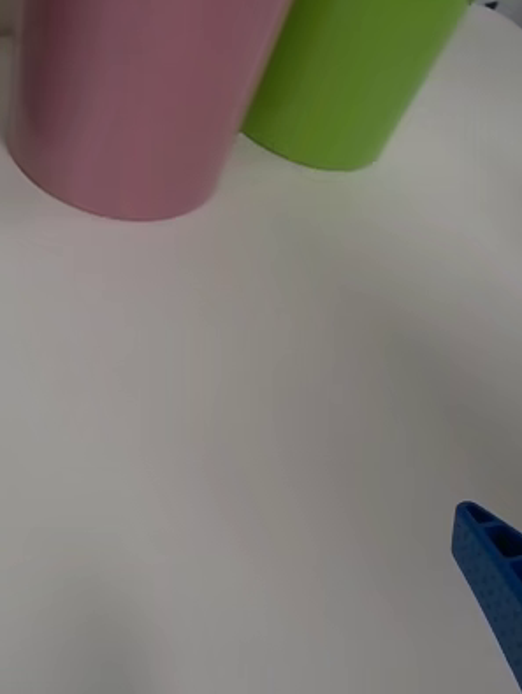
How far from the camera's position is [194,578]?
0.298 metres

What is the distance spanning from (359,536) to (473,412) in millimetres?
125

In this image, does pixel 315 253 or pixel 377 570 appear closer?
pixel 377 570

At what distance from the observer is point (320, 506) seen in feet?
1.126

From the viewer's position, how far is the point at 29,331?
356 mm

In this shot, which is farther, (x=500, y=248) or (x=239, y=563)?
(x=500, y=248)

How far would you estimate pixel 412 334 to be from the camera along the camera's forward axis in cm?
45.0

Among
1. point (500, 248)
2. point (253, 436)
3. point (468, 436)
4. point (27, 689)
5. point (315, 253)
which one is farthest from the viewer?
point (500, 248)

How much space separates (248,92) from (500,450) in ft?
0.836

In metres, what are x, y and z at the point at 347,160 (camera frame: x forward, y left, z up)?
(0.541, -0.066, 0.145)

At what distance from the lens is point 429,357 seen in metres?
0.441

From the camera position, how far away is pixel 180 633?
28.2cm

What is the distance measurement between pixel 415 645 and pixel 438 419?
0.135 metres

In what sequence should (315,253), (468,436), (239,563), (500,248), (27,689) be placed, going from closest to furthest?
(27,689) < (239,563) < (468,436) < (315,253) < (500,248)

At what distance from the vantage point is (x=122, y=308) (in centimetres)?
38.7

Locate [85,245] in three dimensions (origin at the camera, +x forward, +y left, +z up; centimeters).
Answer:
(41.0, 10.6, 6.2)

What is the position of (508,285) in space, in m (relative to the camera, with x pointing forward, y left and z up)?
(0.523, -0.181, 0.045)

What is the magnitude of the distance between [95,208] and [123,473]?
182 mm

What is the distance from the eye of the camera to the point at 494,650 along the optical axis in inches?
12.84

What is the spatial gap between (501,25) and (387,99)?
1.590ft

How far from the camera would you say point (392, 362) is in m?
0.428

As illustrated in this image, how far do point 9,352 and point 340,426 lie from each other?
0.588 feet

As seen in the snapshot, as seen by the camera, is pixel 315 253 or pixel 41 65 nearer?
pixel 41 65
